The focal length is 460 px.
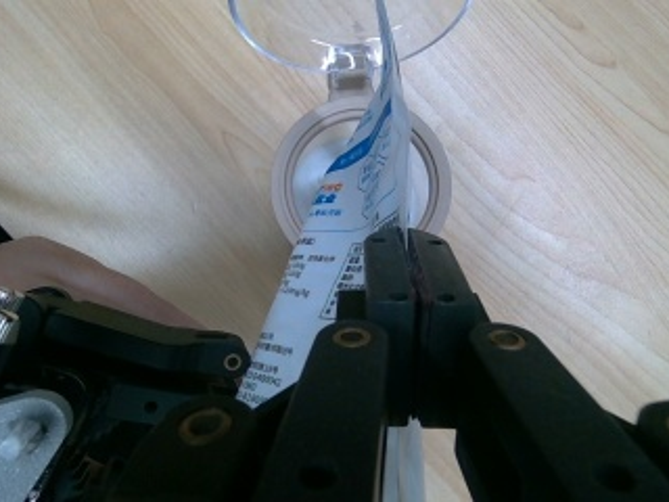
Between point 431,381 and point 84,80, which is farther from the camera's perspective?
point 84,80

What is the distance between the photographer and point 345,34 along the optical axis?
0.291 metres

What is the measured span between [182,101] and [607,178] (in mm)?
279

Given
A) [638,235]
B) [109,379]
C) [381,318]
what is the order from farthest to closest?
1. [638,235]
2. [109,379]
3. [381,318]

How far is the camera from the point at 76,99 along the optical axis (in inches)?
11.47

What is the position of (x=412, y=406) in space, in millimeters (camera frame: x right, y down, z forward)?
(15, 30, 86)

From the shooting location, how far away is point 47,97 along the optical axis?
0.957 feet

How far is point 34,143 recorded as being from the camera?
0.291 metres

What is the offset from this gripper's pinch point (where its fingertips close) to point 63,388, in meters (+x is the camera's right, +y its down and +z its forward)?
(-0.088, 0.030, 0.014)

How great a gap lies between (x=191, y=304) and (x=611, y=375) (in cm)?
27.8

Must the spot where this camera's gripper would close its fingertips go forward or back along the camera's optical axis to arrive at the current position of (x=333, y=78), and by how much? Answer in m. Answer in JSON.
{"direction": "forward", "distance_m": 0.086}

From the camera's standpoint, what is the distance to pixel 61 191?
0.291 meters

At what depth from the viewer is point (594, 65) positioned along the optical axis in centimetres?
28.9

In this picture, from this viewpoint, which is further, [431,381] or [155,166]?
[155,166]

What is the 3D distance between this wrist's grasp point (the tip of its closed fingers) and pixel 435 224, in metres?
0.092

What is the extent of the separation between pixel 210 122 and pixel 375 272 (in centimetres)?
23.1

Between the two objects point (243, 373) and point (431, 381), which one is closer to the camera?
point (431, 381)

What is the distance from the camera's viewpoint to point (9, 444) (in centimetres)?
10.4

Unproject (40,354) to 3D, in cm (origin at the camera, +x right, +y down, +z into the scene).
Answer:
(-7.8, 2.8, 12.6)

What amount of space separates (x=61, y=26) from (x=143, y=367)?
27.2 centimetres

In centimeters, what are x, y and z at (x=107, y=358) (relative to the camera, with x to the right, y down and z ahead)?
(-5.6, 2.7, 11.6)

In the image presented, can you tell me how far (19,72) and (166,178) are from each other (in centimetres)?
11.0

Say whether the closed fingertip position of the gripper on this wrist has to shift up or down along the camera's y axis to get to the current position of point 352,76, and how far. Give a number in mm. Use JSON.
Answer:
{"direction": "up", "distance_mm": 81}

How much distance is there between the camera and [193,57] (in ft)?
0.955

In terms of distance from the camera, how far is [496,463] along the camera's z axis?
6.4cm

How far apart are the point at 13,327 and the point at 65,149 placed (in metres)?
0.212

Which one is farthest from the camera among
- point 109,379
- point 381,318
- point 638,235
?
point 638,235
